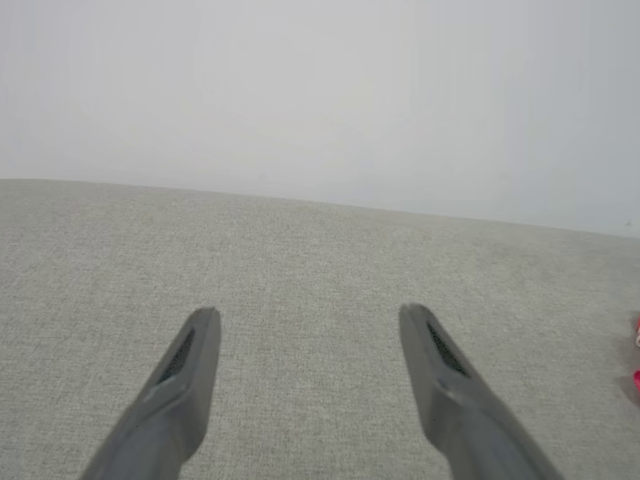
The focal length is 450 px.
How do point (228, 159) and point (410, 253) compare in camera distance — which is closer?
point (410, 253)

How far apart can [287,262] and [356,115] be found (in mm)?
306

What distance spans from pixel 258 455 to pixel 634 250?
1.455 feet

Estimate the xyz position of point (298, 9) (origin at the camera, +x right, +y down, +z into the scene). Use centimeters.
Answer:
(-2.5, -26.4, 52.2)

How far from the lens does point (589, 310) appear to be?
33.9 centimetres

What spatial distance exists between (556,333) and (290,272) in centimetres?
19.0

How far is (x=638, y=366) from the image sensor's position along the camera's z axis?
0.292m

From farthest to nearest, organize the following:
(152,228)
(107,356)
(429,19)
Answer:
(429,19) → (152,228) → (107,356)

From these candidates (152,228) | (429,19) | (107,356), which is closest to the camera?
(107,356)

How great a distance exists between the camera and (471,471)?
7.0cm

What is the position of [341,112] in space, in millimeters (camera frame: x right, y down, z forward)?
(27, -164, 587)

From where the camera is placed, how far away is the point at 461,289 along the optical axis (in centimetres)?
34.5

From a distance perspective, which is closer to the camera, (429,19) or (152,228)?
(152,228)

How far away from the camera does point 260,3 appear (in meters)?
0.516

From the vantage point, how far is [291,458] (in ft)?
0.693

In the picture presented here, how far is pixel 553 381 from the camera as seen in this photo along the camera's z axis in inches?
10.69

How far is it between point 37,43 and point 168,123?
0.167 meters

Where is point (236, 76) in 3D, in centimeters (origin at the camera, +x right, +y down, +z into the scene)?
(-10.2, -19.9, 55.5)

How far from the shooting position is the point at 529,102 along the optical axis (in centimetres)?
60.1

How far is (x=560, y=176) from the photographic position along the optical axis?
2.159 feet

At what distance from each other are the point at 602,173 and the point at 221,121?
0.545m

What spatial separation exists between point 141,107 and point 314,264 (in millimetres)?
353

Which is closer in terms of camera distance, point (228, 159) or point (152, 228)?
point (152, 228)
